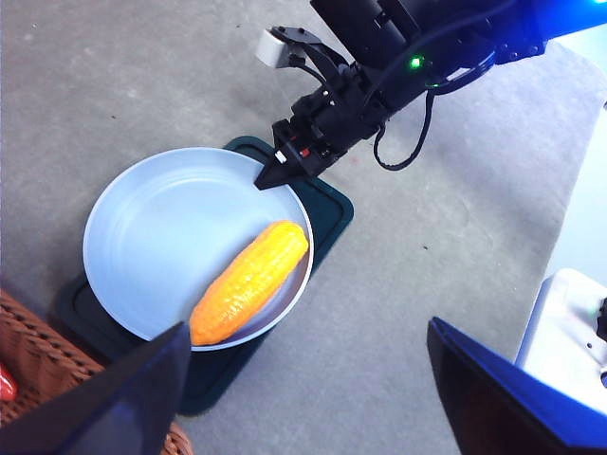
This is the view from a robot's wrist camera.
distance camera the point at (285, 356)

~384 mm

What's the length of the vector from the point at (174, 86) to the point at (125, 433)?

~500 mm

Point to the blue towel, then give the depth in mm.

I can't find the blue towel in this picture.

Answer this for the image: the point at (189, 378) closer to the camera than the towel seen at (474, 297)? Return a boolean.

I'd need a view that shows the towel, and this one doesn't.

Point to the basket, then give the depth in mm.

(47, 365), 300 mm

